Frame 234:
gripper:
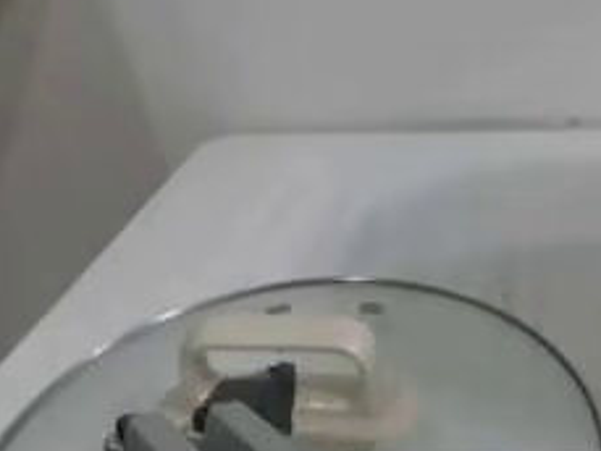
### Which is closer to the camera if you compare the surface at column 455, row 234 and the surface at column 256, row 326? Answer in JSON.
{"estimate": "surface at column 256, row 326"}

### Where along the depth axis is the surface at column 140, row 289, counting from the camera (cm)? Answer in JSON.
{"estimate_cm": 55.5}

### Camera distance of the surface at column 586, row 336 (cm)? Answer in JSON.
{"estimate_cm": 44.8}

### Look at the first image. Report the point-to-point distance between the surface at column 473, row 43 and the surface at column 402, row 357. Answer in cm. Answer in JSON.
{"estimate_cm": 33.6}

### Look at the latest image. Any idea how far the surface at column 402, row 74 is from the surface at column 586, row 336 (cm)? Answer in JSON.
{"estimate_cm": 32.9}

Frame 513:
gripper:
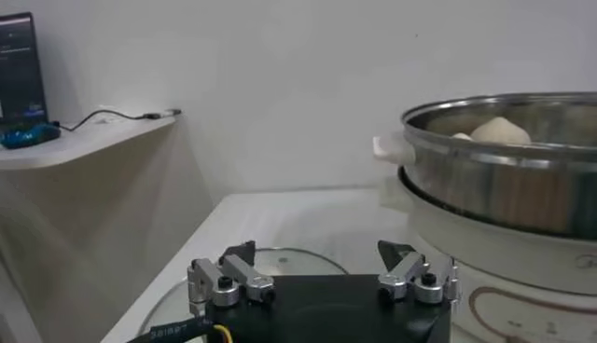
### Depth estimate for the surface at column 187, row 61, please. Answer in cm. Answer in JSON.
{"estimate_cm": 67.0}

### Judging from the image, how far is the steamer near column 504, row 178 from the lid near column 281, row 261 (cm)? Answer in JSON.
{"estimate_cm": 32.7}

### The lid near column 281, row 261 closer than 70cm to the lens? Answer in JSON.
{"estimate": true}

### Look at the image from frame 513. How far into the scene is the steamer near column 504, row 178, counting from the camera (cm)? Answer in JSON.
{"estimate_cm": 24.5}

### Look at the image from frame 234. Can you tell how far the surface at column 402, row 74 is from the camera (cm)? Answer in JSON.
{"estimate_cm": 71.1}

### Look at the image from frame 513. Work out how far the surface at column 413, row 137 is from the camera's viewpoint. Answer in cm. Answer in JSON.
{"estimate_cm": 32.4}

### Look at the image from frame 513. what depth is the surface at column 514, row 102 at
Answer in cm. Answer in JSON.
{"estimate_cm": 43.3}

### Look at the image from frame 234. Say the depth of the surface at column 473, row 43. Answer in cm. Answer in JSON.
{"estimate_cm": 68.5}

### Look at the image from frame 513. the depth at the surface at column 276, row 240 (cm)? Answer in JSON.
{"estimate_cm": 54.9}

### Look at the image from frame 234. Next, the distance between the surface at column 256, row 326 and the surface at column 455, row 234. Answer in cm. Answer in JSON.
{"estimate_cm": 22.7}

